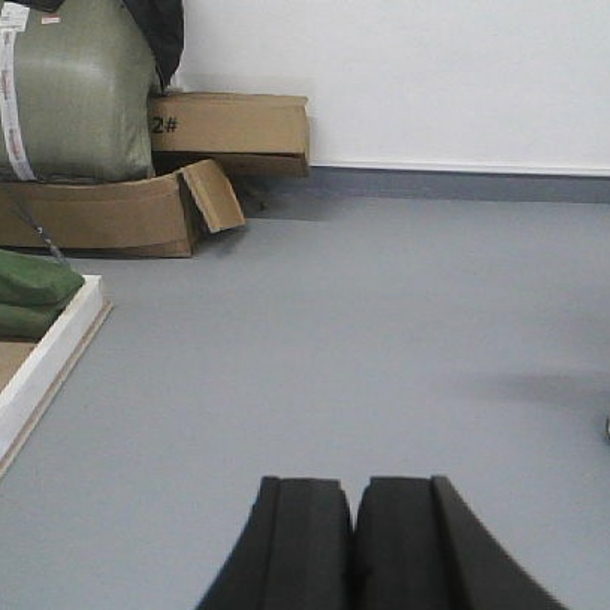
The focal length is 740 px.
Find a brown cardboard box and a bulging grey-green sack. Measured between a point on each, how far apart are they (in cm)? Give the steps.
Brown cardboard box: at (256, 133), depth ≈ 231.4 cm
Bulging grey-green sack: at (82, 66), depth ≈ 202.7 cm
Gap in the image plane ≈ 44.4 cm
Depth gap = 231.4 − 202.7 = 28.7 cm
Straight-line distance = √(gap in the image plane² + depth gap²) = √(44.4² + 28.7²) = 52.9 cm
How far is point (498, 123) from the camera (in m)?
2.548
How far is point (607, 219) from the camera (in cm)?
257.2
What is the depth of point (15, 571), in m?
1.237
